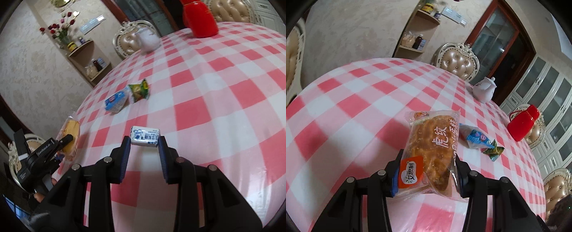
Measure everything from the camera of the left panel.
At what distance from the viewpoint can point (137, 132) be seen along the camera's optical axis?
0.410 ft

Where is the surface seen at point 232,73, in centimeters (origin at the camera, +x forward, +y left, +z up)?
(15.1, -17.1, 7.5)

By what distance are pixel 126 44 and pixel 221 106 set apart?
126.4 cm

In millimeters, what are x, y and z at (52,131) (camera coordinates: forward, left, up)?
(943, 1072, -232)

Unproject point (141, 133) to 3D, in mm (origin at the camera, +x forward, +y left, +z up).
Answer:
(124, 3, -25)

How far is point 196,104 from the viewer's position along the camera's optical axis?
0.162m

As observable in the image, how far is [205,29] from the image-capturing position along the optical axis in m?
0.290

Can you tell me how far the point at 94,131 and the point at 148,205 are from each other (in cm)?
25.5

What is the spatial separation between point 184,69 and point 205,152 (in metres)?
0.210

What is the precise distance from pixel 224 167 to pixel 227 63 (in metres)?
0.213

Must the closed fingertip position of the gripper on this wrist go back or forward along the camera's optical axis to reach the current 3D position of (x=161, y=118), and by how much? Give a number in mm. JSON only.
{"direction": "forward", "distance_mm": 56}

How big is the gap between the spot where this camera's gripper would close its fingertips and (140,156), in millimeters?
43

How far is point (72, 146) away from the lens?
0.634ft

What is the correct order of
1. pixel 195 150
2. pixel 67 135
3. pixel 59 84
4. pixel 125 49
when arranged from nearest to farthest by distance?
1. pixel 195 150
2. pixel 67 135
3. pixel 59 84
4. pixel 125 49

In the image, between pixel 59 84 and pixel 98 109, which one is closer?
pixel 98 109

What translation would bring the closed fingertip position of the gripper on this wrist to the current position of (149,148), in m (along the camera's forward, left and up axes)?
(0.030, -0.006, -0.019)

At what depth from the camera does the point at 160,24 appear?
1263mm

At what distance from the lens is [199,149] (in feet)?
0.379

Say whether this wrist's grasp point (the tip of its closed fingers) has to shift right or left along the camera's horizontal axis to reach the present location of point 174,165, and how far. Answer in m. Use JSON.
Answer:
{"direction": "right", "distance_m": 0.022}

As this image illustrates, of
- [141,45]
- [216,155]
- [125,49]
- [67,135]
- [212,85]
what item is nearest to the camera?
[216,155]

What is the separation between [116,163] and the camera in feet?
0.256

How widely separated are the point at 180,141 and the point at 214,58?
225mm

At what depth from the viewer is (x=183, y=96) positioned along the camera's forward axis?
0.190m

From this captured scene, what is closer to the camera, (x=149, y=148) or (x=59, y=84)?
(x=149, y=148)

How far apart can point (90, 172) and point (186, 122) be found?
13.7cm

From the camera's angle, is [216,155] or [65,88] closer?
[216,155]

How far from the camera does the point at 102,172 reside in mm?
63
